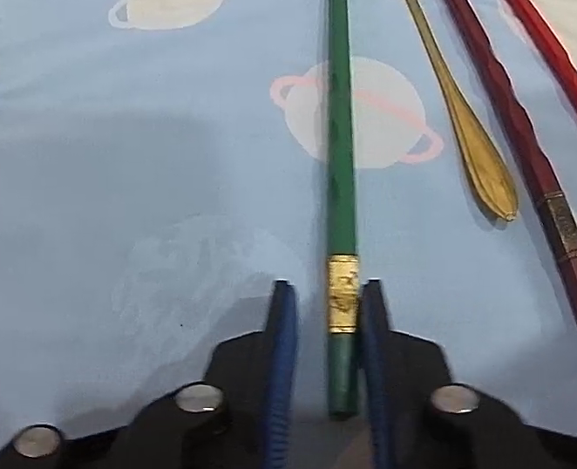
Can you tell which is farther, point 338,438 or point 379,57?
point 379,57

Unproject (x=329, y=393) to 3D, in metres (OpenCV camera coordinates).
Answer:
(0.009, 0.038, 0.124)

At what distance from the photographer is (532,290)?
0.432ft

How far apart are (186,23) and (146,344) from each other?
10.8 centimetres

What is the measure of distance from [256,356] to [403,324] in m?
0.047

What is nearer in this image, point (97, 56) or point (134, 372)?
point (134, 372)

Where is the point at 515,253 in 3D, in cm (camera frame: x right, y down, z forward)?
(6.1, 0.6, 13.6)

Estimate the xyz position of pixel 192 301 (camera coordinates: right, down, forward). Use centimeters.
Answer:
(-2.4, 1.7, 13.4)

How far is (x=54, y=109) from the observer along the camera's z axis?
159 mm

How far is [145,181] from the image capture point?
5.82 inches

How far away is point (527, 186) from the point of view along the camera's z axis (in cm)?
14.3

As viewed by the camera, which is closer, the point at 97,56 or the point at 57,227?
the point at 57,227

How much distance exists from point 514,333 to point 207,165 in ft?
0.312

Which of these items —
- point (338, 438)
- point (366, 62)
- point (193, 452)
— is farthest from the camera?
point (366, 62)

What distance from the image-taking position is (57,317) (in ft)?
0.434

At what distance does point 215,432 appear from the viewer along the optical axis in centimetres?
8.0

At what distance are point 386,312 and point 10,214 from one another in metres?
0.110

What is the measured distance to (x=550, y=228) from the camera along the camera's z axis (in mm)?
136

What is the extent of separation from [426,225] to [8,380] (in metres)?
0.120

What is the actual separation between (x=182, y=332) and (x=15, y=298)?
0.049 metres

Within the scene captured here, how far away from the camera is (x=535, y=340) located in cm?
12.6

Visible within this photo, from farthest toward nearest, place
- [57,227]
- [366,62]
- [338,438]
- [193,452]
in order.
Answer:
[366,62] → [57,227] → [338,438] → [193,452]

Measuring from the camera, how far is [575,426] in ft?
0.383
